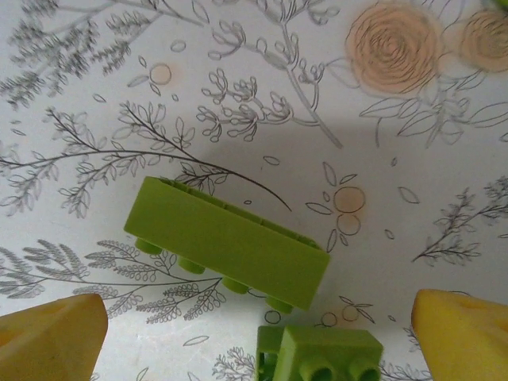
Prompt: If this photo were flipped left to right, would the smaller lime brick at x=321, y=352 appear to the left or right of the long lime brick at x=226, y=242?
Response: left

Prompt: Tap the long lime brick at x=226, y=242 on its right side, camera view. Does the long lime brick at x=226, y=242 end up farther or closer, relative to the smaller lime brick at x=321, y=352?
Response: farther

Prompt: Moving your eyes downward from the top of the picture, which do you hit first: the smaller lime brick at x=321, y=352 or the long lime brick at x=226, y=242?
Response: the long lime brick

